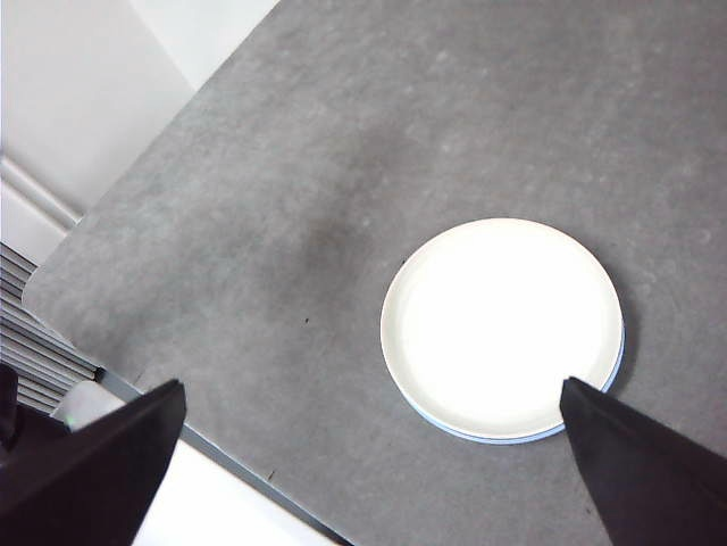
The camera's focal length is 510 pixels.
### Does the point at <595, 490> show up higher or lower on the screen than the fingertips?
lower

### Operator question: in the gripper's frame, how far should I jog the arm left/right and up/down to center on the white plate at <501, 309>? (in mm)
right 118 millimetres; down 132 millimetres

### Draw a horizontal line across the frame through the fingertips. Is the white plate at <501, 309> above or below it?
above

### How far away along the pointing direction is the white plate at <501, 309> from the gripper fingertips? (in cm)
around 32.2 centimetres

